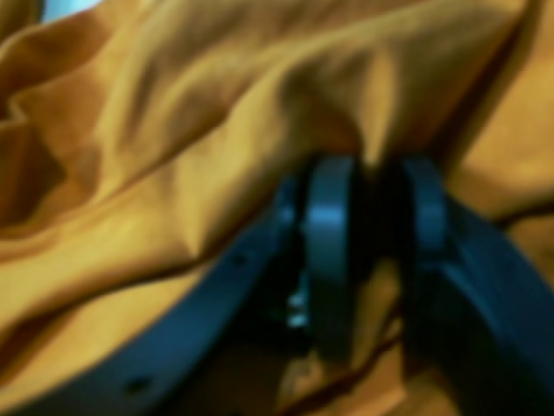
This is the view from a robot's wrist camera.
[request] Ranking the point at (80, 266) and the point at (548, 127) by distance from the camera, which comes out farther?
[reply] point at (80, 266)
[request] I'd like the distance from the camera to the point at (156, 148). (Unit: millimeters) A rough figure will do.
[reply] 134
[request] For this image, determine the depth of the point at (364, 107). (Unit: millimeters) A rough figure will do.
[reply] 106
[request] Roughly how far is the point at (272, 4) from the point at (150, 117) in the actual scene? (Unit: millimeters) A rough figure will do.
[reply] 43
[request] Quick one: the point at (272, 4) nearer the lens than the point at (49, 198)?
[reply] yes
[request] distance from camera to the point at (150, 117)? (Unit: millimeters) A rough figure will do.
[reply] 134
[request] Using depth, how far is the point at (364, 107) from the point at (49, 198)? (Unit: millimeters) A rough figure will do.
[reply] 97
